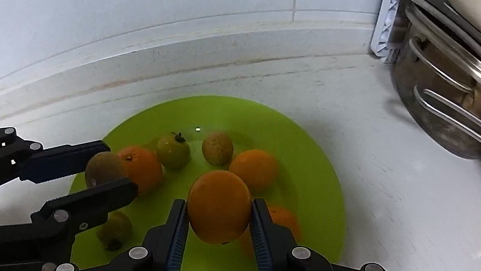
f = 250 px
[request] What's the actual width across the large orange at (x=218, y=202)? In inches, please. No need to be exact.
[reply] Roughly 1 in.
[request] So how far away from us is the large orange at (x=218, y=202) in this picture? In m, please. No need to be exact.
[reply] Roughly 0.11 m.
